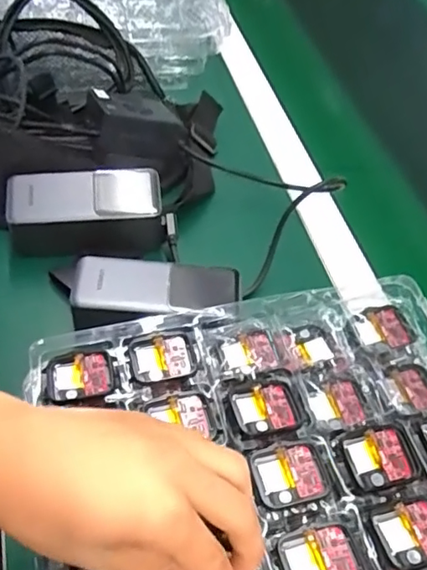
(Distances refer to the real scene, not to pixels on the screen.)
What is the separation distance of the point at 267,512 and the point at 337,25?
4.986 feet

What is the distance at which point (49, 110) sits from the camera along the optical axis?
559 mm

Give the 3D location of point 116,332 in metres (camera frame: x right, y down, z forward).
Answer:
(-0.067, 0.034, 0.388)

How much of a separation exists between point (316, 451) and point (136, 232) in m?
0.268

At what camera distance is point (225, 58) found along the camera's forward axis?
0.735m

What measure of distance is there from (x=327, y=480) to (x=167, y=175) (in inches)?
14.26

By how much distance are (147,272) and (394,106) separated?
4.622ft

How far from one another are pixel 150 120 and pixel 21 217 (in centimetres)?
15.6

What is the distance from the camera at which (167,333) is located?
39.0 centimetres

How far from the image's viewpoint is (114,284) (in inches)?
17.12

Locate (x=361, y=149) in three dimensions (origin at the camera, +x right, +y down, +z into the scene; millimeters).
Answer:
(420, -373, 1760)

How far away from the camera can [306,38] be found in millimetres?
1624

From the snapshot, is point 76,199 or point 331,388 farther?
point 76,199

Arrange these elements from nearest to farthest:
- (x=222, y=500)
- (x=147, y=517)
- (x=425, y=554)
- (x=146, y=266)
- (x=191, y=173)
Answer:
(x=147, y=517), (x=222, y=500), (x=425, y=554), (x=146, y=266), (x=191, y=173)

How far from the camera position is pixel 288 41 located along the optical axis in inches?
65.44

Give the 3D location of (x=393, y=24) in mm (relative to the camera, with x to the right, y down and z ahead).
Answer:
(436, -619, 1552)

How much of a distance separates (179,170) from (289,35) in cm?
121.7

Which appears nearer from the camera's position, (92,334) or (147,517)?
(147,517)

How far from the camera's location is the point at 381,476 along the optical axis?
331mm

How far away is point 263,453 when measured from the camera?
33.4cm

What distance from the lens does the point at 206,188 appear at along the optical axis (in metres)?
0.585

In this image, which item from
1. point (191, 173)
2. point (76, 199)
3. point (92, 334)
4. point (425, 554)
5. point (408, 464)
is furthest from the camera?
point (191, 173)

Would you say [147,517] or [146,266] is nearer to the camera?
[147,517]
